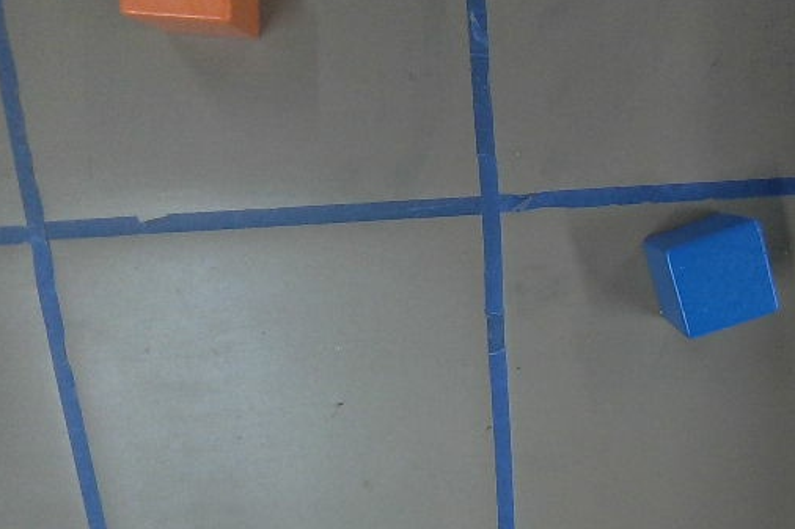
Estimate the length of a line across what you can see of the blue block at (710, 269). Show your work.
Physical size ≈ 5.9 cm
Endpoints: (698, 222), (725, 327)
Size in the image = sqrt((725 - 698)^2 + (327 - 222)^2) = 108 px
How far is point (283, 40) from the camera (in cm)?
37.3
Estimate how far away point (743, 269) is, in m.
0.362
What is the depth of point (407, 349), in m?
0.418
